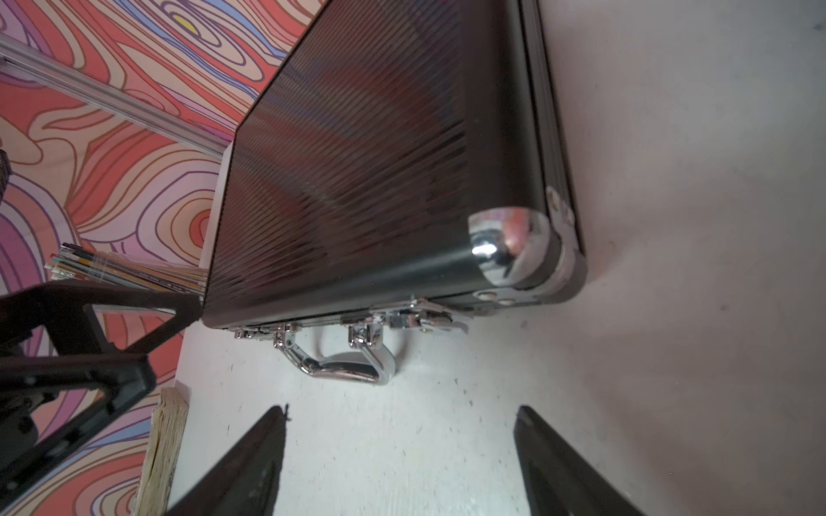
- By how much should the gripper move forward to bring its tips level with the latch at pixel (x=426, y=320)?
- 2.7 centimetres
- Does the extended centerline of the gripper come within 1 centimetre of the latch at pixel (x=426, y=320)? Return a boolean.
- false
